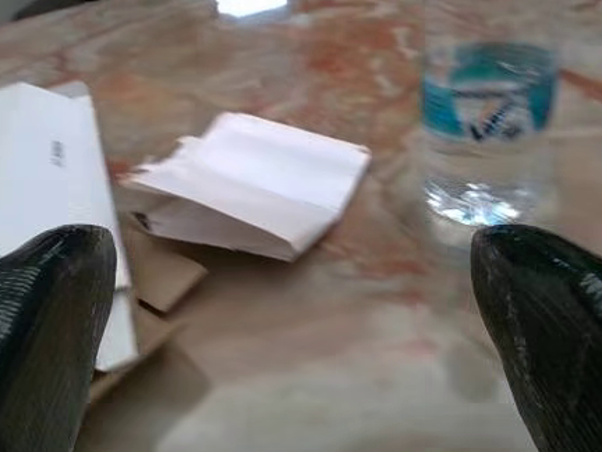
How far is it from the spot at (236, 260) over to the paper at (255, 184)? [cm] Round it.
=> 4 centimetres
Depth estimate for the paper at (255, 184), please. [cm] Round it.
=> 27 centimetres
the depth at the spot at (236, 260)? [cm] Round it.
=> 26 centimetres
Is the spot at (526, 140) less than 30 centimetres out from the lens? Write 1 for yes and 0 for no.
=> 1
